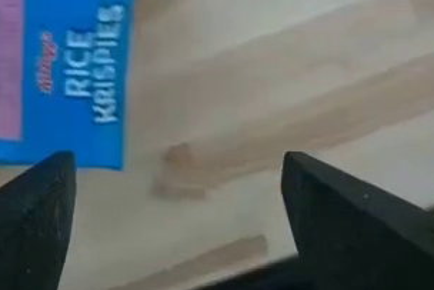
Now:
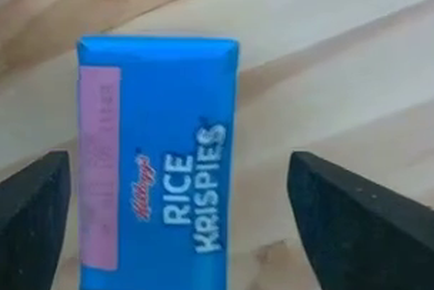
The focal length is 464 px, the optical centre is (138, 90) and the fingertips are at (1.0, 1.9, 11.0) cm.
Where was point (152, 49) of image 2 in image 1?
out of view
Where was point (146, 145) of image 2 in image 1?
[49, 21]
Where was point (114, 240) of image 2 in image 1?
[19, 111]
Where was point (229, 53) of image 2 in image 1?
out of view
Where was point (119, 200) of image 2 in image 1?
[23, 73]
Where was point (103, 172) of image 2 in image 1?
[8, 47]
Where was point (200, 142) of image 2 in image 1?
[99, 20]
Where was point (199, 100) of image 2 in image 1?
out of view
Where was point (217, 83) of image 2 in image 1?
out of view
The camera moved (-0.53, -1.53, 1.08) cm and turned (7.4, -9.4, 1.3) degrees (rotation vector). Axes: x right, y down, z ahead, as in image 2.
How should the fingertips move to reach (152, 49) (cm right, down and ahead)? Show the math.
Match in image 1: out of view, so can't triangulate
Estimated depth ~ 11.5 cm
Right of the camera = (x - centre x) * depth / focal length = (152 - 138) * 11.5 / 464 = 0.3 cm
Down from the camera = (y - centre y) * depth / focal length = (49 - 90) * 11.5 / 464 = -1.0 cm
From the fingertips = (right, down, depth) - fingertips = (0.3, -1.0, 11.5) - (1.0, 1.9, 11.0) = (-0.7, -2.9, 0.5) cm
Between the fingers? no
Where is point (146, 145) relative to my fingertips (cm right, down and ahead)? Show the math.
Match in image 1: (49, 21)
Lens distortion: small
Corrected for the turn = (49, 21) rotated by (-7.4, 9.4, -1.3) degrees = (126, 83)
Shift in y = 83 - 145 = -62 px
Pixels from centre = 83 - 90 = -7 px
Depth = (focal length * move down - pixels from centre * move ahead) / shift = (464 * (-1.53) - (-7) * 1.08) / (-62) = (-709.92 - (-7.56)) / (-62) = -702.36 / (-62) = 11.3 cm
Right of the camera = (x - centre x) * depth / focal length = (146 - 138) * 11.3 / 464 = 0.2 cm
Down from the camera = (y - centre y) * depth / focal length = (145 - 90) * 11.3 / 464 = 1.3 cm
From the fingertips = (right, down, depth) - fingertips = (0.2, 1.3, 11.3) - (1.0, 1.9, 11.0) = (-0.8, -0.6, 0.3) cm
Between the fingers? maybe
